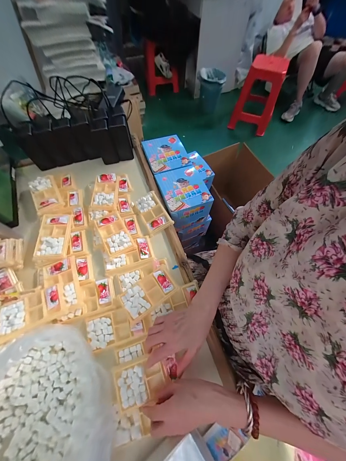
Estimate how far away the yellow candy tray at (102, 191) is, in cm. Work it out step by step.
Opposite edges: (104, 173), (104, 209)
Actual size ≈ 11.6 cm
Size in the image = 209 - 173 = 36 px
Focal length ≈ 170 px
Depth = focal length × actual size / size in the image = 170 × 11.6 / 36 = 54.8 cm
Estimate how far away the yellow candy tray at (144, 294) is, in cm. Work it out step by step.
Opposite edges: (125, 309), (170, 278)
Actual size ≈ 13.1 cm
Size in the image = √((170 - 125)² + (309 - 278)²) = 55 px
Depth = focal length × actual size / size in the image = 170 × 13.1 / 55 = 40.5 cm
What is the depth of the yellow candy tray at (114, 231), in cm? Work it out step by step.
Opposite edges: (107, 213), (127, 252)
Actual size ≈ 12.5 cm
Size in the image = √((127 - 107)² + (252 - 213)²) = 44 px
Depth = focal length × actual size / size in the image = 170 × 12.5 / 44 = 48.3 cm
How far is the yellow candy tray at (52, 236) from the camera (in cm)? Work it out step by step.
Opposite edges: (57, 214), (49, 258)
Actual size ≈ 12.3 cm
Size in the image = √((57 - 49)² + (258 - 214)²) = 45 px
Depth = focal length × actual size / size in the image = 170 × 12.3 / 45 = 46.5 cm
